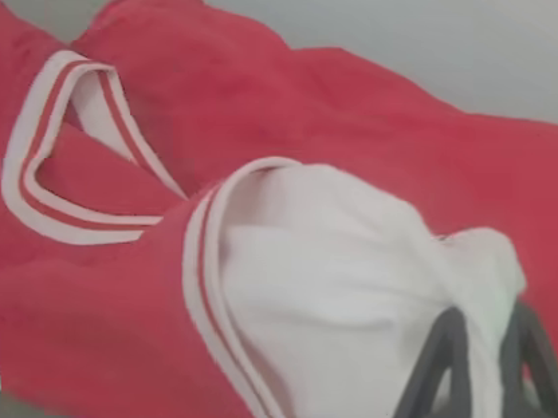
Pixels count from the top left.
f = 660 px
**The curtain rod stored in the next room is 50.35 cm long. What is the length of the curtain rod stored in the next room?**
The curtain rod is 50.35 cm long.

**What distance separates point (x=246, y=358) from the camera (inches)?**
5.6 inches

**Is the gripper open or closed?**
It looks partly open.

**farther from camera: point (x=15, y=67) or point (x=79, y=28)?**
point (x=79, y=28)

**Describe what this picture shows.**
A red garment with white and red striped trim lies on a pale grey surface, with part of its white inside showing and dark gripper fingers at the lower right.

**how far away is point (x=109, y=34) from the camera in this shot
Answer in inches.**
15.6 inches

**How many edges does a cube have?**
A cube has twelve edges.

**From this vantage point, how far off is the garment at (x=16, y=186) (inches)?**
11.9 inches

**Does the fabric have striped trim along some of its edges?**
Yes, some of its edges have striped trim.

